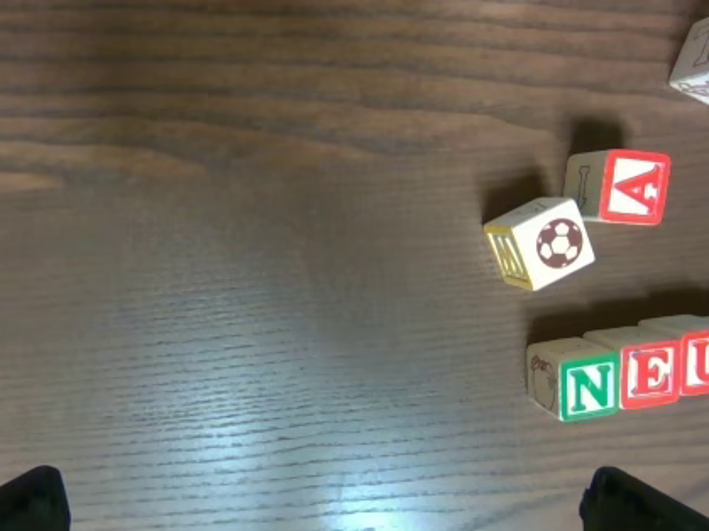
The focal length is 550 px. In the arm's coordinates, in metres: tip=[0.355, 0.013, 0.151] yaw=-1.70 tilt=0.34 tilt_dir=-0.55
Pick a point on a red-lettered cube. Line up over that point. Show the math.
Red-lettered cube: at (615, 178)
Spot straight below the gripper: (267, 328)
Gap right in the picture ~ 0.144 m
Gap up in the picture ~ 0.068 m
Picture right, in the arm's axes = (cos(yaw), sin(yaw)) = (cos(-1.70), sin(-1.70)) = (-0.129, -0.992)
Picture up, in the arm's axes = (-sin(yaw), cos(yaw)) = (0.992, -0.129)
Move = gap right * picture right + gap up * picture up = 0.144 * (-0.129, -0.992) + 0.068 * (0.992, -0.129) = (0.049, -0.152) m
Goal = tip + move = (0.355, 0.013) + (0.049, -0.152) = (0.404, -0.139) m
Length of the move = sqrt(0.049**2 + (-0.152)**2) = 0.160 m
Lined up already (within 0.02 m)? 0.160 >= 0.02, so no
